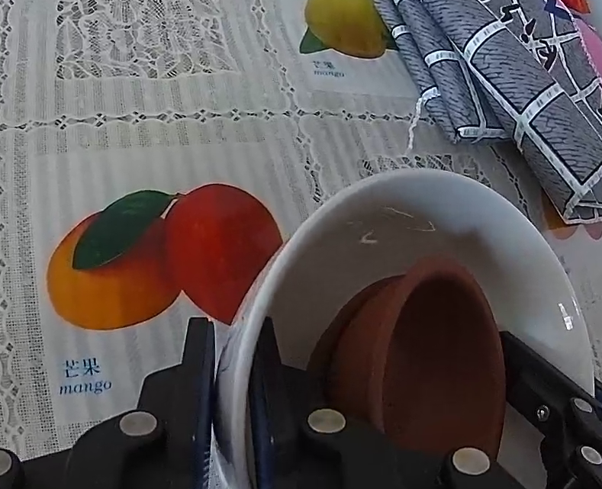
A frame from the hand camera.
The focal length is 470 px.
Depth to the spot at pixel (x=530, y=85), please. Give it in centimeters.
19.0 cm
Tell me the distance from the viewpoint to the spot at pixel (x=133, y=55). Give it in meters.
0.176 m
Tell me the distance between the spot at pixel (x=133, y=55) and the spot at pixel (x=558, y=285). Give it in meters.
0.185 m
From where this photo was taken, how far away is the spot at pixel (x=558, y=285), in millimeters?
140 mm
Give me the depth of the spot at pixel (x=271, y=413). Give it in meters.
0.083 m
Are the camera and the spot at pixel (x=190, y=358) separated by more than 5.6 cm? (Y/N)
Y
